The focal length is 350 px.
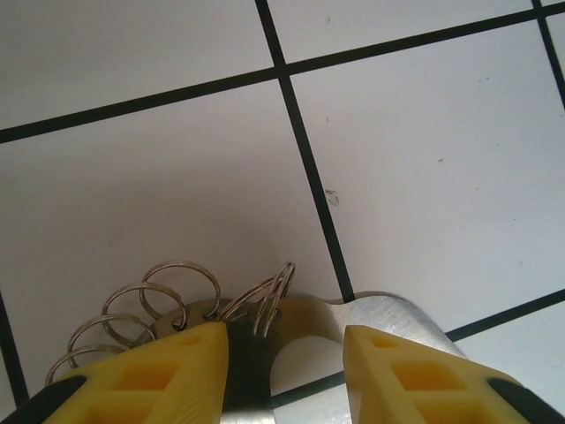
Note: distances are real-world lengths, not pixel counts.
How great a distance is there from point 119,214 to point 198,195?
0.079 feet

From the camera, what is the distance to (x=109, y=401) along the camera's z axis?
59mm

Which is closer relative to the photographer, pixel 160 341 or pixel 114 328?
pixel 160 341

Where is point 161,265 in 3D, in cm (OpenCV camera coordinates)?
(-3.6, 1.6, 10.6)

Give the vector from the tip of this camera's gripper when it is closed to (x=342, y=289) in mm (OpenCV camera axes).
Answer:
(18, -10, 19)

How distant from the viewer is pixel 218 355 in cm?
8.2

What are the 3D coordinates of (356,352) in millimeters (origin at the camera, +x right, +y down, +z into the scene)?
(18, 32, 81)

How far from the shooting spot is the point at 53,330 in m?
0.101

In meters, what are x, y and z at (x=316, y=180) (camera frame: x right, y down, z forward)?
(0.012, -0.011, 0.114)

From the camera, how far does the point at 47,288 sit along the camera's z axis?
0.333 ft

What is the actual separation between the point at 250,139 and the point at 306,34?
4.1cm

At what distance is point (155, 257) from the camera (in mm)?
106

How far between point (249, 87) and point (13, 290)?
0.305 feet

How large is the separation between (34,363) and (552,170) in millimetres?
181

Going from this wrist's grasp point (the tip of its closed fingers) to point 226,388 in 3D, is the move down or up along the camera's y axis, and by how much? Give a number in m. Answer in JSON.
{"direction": "down", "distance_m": 0.019}

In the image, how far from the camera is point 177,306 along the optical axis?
105 millimetres

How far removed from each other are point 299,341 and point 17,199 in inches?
3.74

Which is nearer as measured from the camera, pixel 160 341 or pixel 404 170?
pixel 160 341

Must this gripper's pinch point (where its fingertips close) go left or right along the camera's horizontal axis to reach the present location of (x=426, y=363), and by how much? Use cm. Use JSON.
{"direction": "right", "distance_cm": 2.9}

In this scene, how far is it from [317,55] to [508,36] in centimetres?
7.2

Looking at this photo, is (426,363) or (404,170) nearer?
(426,363)

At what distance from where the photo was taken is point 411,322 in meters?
0.115

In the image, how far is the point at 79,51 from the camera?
4.19 inches

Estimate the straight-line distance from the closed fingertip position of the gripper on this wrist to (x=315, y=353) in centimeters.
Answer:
2.2

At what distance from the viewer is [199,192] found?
4.27 inches
